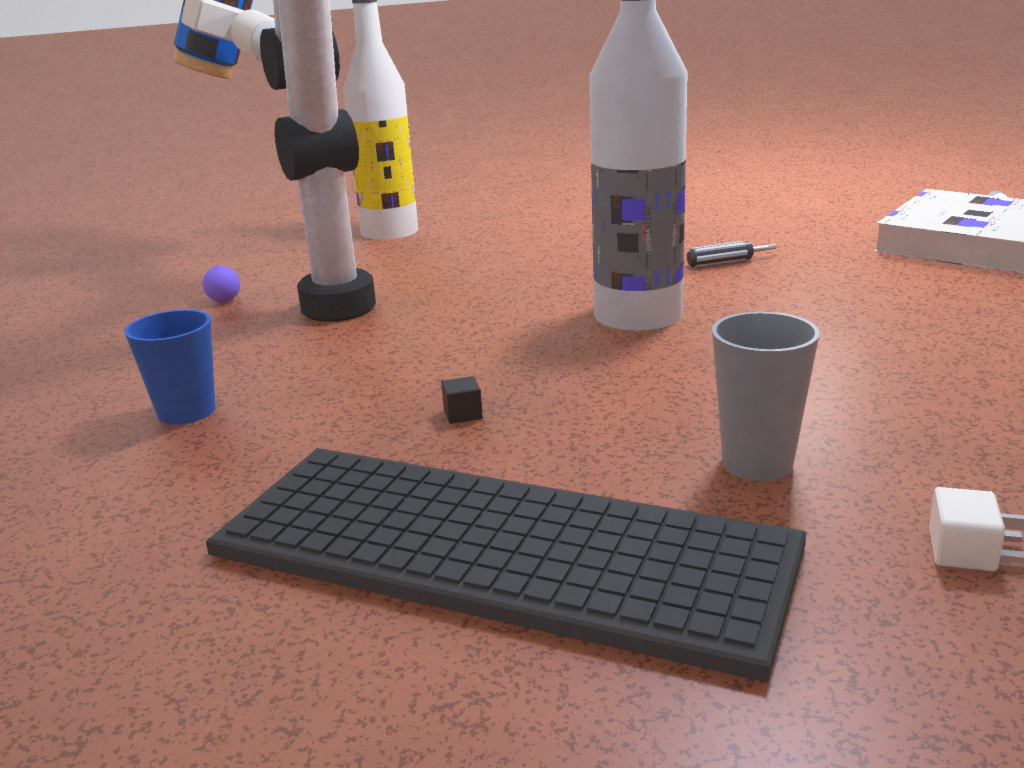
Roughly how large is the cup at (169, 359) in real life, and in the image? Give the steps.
Physical size ≈ 9.8 cm
Edge pixels: (166, 311), (175, 424)
Size in pixels = √((175 - 166)² + (424 - 311)²) = 113 px
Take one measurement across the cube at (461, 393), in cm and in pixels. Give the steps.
Physical size ≈ 3.6 cm
Edge pixels: (459, 378), (465, 421)
Size in pixels = √((465 - 459)² + (421 - 378)²) = 43 px
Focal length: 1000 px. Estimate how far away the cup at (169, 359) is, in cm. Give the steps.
Depth = focal length · physical size / size in pixels = 1000 · 9.8 / 113 = 86.7 cm
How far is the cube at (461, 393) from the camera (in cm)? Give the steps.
Depth = focal length · physical size / size in pixels = 1000 · 3.6 / 43 = 83.7 cm
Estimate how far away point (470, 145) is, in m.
1.80
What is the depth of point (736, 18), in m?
3.58
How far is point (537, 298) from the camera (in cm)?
105.5
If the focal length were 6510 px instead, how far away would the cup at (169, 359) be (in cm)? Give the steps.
Depth = focal length · physical size / size in pixels = 6510 · 9.8 / 113 = 564.6 cm
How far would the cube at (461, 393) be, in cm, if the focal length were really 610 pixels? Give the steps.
Depth = focal length · physical size / size in pixels = 610 · 3.6 / 43 = 51.1 cm
